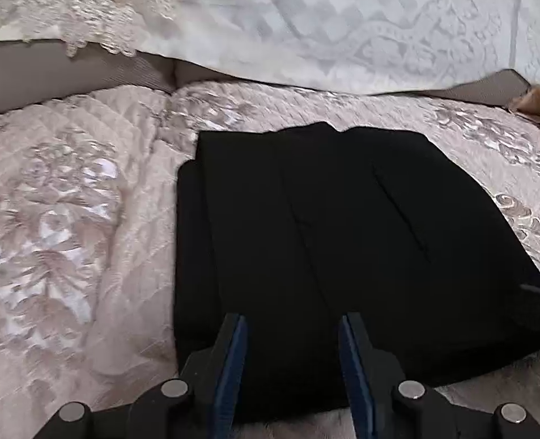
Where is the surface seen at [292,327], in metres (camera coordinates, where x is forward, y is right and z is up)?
(0.142, 0.009, -0.045)

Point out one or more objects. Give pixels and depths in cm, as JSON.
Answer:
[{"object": "black pants", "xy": [342, 250], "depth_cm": 17.5}, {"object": "pink quilted bedspread", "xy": [13, 239], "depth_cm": 21.8}]

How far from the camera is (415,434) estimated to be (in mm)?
59

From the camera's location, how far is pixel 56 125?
34.7 centimetres

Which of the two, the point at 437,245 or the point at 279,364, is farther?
the point at 437,245

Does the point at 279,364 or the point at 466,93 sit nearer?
the point at 279,364

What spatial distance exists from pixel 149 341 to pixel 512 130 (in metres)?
0.485

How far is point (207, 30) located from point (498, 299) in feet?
1.349

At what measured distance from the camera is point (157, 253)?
223mm

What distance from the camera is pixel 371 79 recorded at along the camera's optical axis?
406 mm

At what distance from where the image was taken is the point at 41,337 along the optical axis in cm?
17.2

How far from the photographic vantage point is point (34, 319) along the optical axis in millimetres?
178

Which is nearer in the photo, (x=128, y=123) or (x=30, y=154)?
(x=30, y=154)

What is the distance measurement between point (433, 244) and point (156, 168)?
231 millimetres

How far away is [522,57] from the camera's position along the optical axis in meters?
0.376

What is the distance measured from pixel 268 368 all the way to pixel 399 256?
8.9 cm

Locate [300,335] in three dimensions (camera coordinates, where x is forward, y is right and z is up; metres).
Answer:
(0.139, 0.012, -0.048)

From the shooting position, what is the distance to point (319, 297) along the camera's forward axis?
154 millimetres
